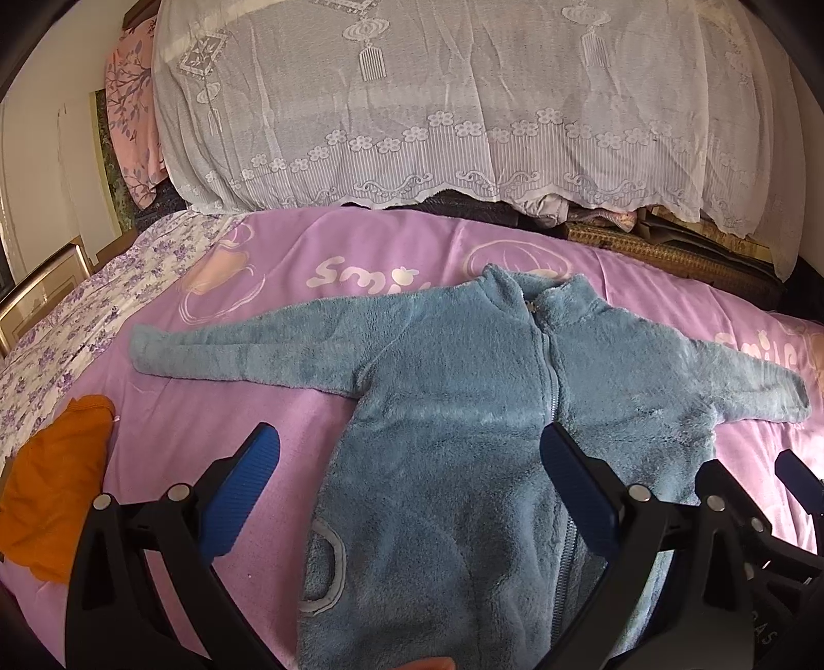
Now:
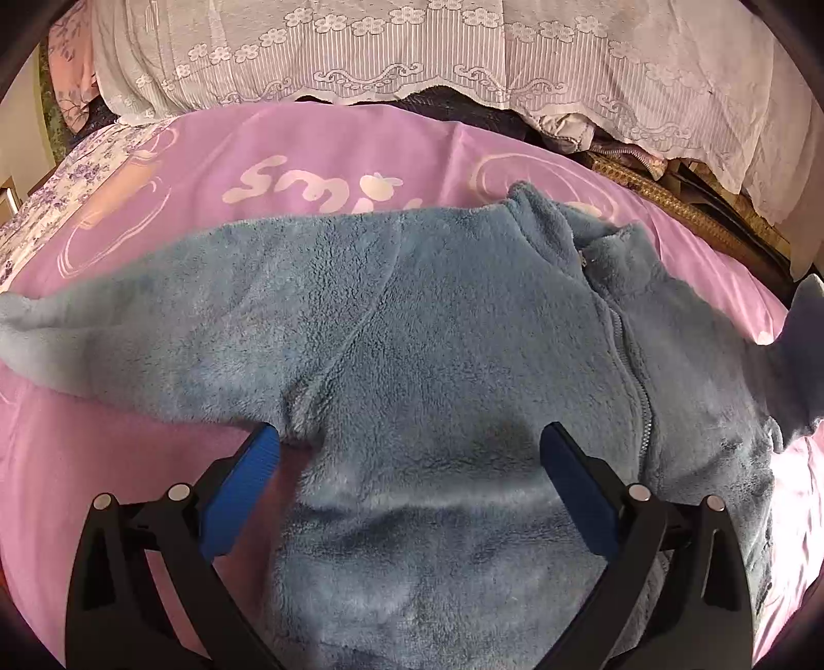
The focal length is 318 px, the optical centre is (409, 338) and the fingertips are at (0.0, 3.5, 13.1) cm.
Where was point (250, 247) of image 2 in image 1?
[332, 311]
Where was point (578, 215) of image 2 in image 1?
[533, 279]
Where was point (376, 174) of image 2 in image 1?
[402, 268]
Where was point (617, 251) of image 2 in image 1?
[554, 297]
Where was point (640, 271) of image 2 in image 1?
[577, 308]
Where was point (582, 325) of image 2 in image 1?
[519, 343]
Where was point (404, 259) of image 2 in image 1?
[415, 317]
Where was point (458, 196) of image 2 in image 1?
[454, 277]
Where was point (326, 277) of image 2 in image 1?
[373, 326]
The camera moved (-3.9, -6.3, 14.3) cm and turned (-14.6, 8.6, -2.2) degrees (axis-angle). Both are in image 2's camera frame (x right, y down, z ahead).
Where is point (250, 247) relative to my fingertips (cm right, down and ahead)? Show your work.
Match in image 1: (332, 311)
Lens distortion: too large to triangulate
Depth by eye ≈ 15.8 cm
Right of the camera ≈ -8.9 cm
Down from the camera ≈ -5.1 cm
Offset = (right, down, depth) − fingertips = (-8.9, -5.1, 15.8) − (0.0, 3.5, 13.1) = (-8.9, -8.6, 2.7) cm
Is that point where the fingertips would close? no
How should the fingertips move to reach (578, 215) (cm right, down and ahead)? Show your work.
Match in image 1: (533, 279)
Lens distortion: too large to triangulate
Depth by eye ≈ 23.5 cm
Right of the camera ≈ 14.9 cm
Down from the camera ≈ -10.8 cm
Offset = (right, down, depth) − fingertips = (14.9, -10.8, 23.5) − (0.0, 3.5, 13.1) = (14.9, -14.3, 10.4) cm
Is that point where the fingertips would close? no
